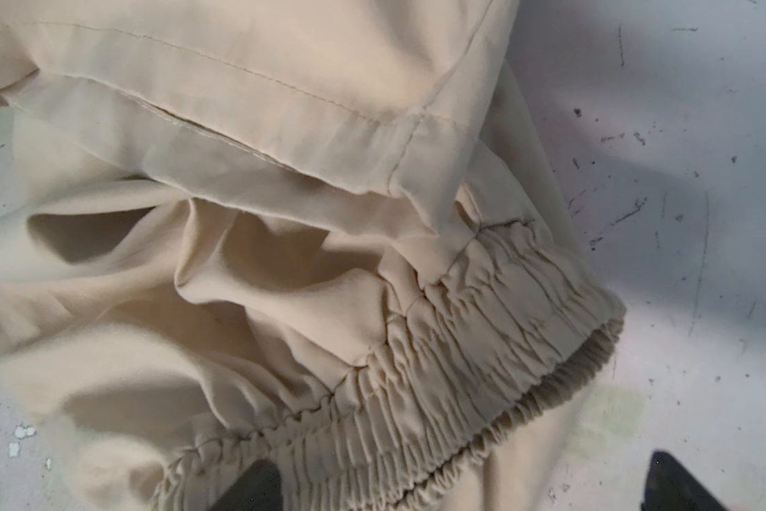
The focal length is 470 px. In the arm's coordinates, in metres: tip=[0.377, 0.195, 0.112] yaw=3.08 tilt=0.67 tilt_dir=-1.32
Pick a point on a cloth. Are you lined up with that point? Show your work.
Cloth: at (285, 271)
Spot straight below the gripper: (475, 434)
Error right in the picture ≈ -0.071 m
Error up in the picture ≈ 0.043 m
Picture right, in the arm's axes = (cos(yaw), sin(yaw)) = (cos(3.08), sin(3.08)) = (-0.998, 0.062)
Picture up, in the arm's axes = (-sin(yaw), cos(yaw)) = (-0.062, -0.998)
Move = error right × picture right + error up × picture up = -0.071 × (-0.998, 0.062) + 0.043 × (-0.062, -0.998) = (0.068, -0.047) m
Goal = tip + move = (0.377, 0.195) + (0.068, -0.047) = (0.445, 0.148) m
Length of the move = √(0.068² + (-0.047)²) = 0.083 m
Lined up (within 0.02 m)? 0.083 ≥ 0.02, so no
